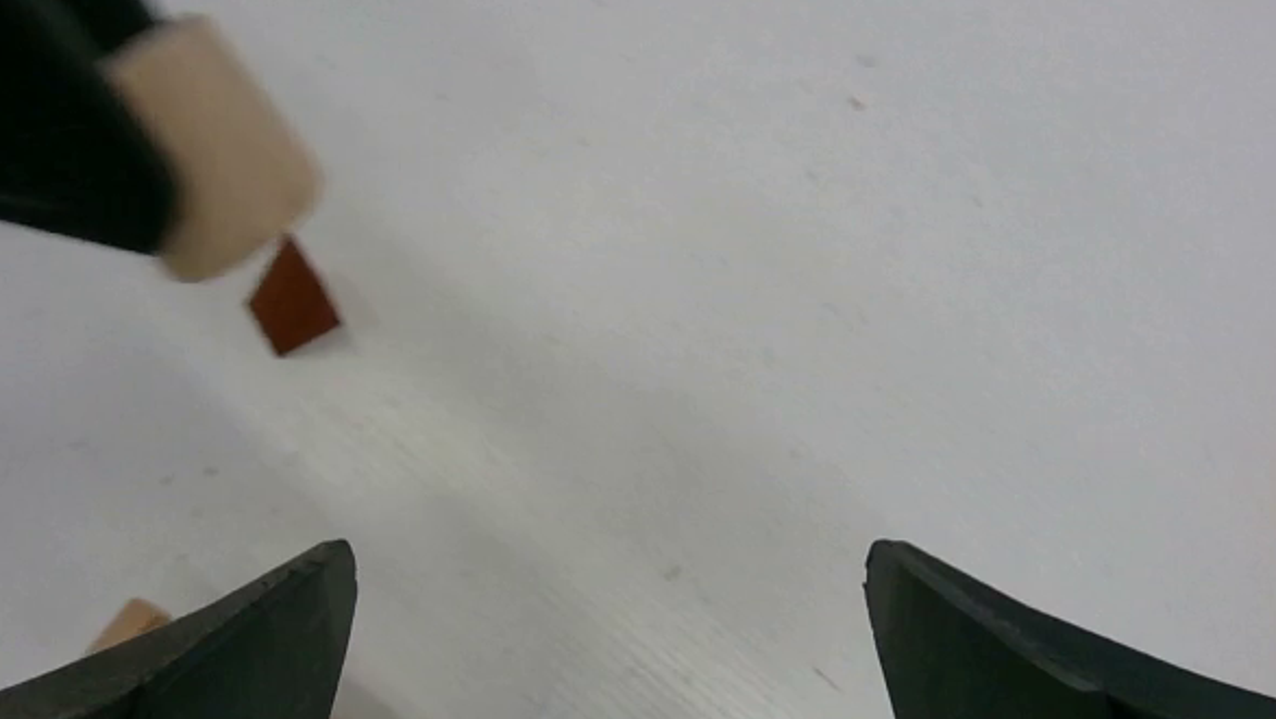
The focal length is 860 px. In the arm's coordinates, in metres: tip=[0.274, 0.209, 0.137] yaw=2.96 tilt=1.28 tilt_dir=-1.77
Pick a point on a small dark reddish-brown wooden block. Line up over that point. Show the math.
Small dark reddish-brown wooden block: pixel (290, 303)
Going straight down, the gripper lands at: (599, 669)
Gap right in the picture ≈ -0.116 m
Gap up in the picture ≈ 0.128 m
Picture right, in the arm's axes = (cos(yaw), sin(yaw)) = (cos(2.96), sin(2.96)) = (-0.984, 0.181)
Picture up, in the arm's axes = (-sin(yaw), cos(yaw)) = (-0.181, -0.984)
Move = gap right × picture right + gap up × picture up = -0.116 × (-0.984, 0.181) + 0.128 × (-0.181, -0.984) = (0.091, -0.147) m
Target = tip + move = (0.274, 0.209) + (0.091, -0.147) = (0.365, 0.062) m
Length of the move = √(0.091² + (-0.147)²) = 0.173 m
Lined up before moving (within 0.02 m)? 0.173 ≥ 0.02, so no
